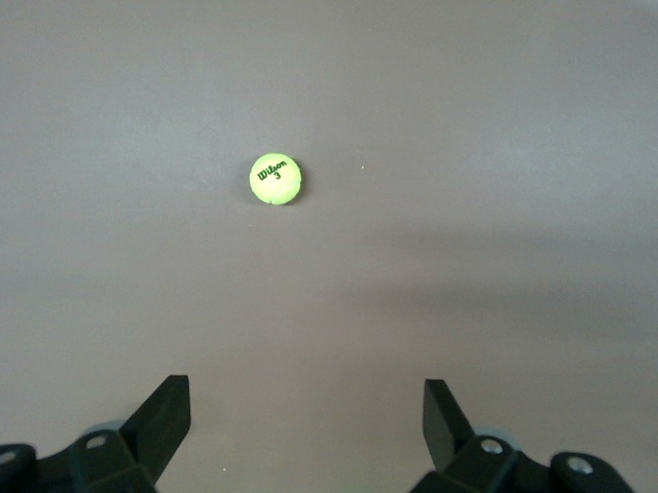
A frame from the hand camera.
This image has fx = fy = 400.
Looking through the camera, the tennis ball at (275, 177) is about 513 mm away.
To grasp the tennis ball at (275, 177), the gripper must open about 66 mm.
